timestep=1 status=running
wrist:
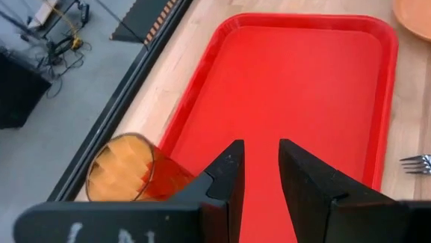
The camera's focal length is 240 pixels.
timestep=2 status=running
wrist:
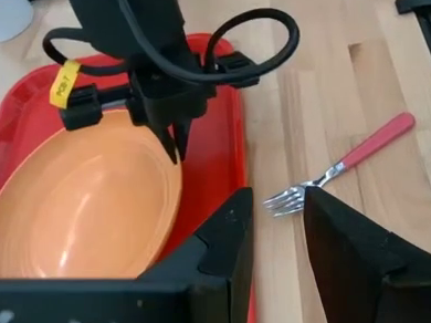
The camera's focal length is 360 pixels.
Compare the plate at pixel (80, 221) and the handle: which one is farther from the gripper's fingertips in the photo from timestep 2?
The plate

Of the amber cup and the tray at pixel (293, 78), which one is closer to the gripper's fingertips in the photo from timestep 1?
The amber cup

